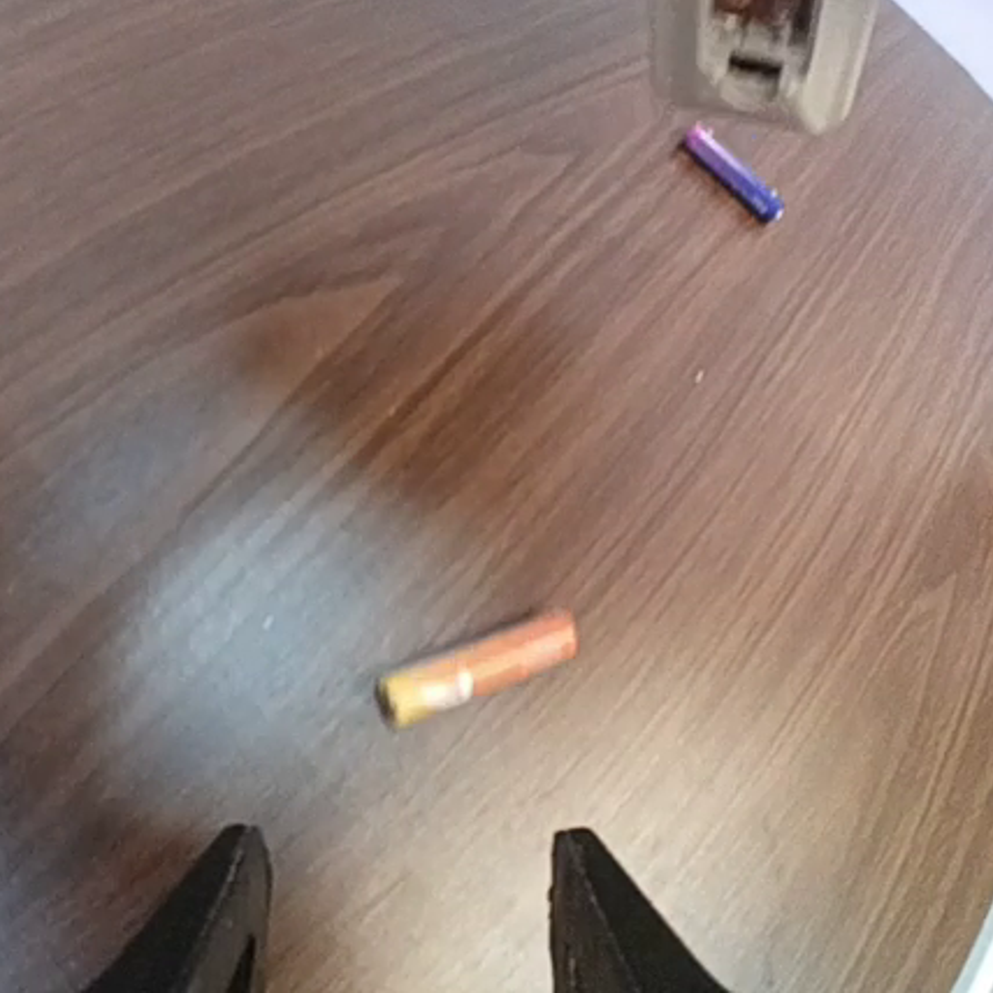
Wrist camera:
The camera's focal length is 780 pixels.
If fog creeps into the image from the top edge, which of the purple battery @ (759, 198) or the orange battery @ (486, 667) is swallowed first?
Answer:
The purple battery.
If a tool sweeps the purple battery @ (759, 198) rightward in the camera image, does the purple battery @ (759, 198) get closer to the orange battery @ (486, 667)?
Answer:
No.
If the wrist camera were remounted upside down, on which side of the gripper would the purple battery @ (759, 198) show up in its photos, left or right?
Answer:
Left.
